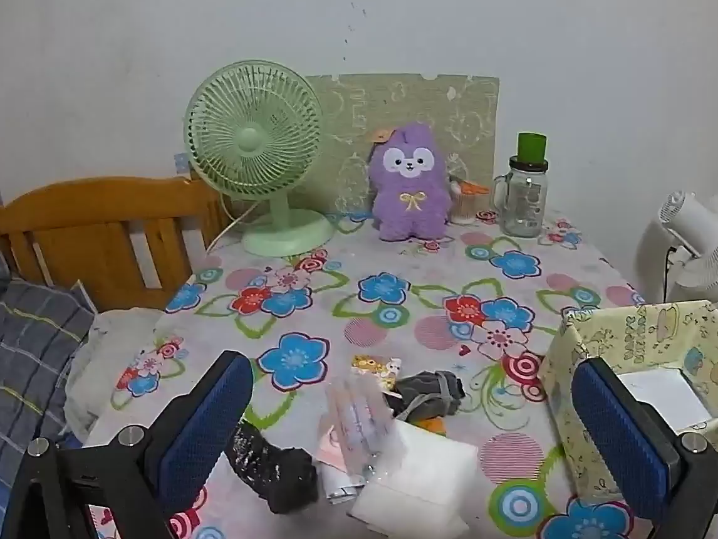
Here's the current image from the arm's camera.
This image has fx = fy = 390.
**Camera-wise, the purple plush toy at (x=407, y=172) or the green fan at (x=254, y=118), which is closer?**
Should be the green fan.

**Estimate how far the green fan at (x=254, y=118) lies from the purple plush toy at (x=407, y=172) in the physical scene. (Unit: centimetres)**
28.7 cm or so.

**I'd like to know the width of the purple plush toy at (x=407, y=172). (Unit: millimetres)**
132 mm

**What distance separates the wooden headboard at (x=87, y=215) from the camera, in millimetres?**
About 709 mm from the camera.

